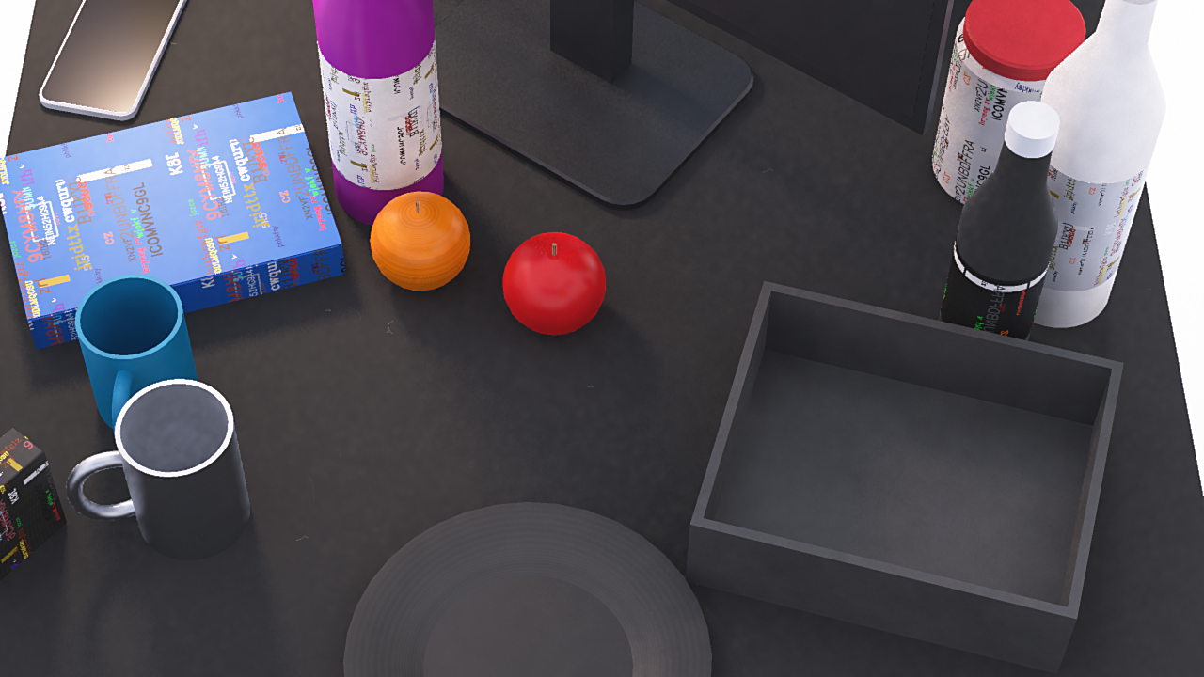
The range from the camera to the bin near [907, 476] is 1.51 meters.
The depth of the mug near [129, 330] is 1.53 meters.
The estimated distance from the spot at [752, 332] to the mug near [129, 330] is 0.40 meters.
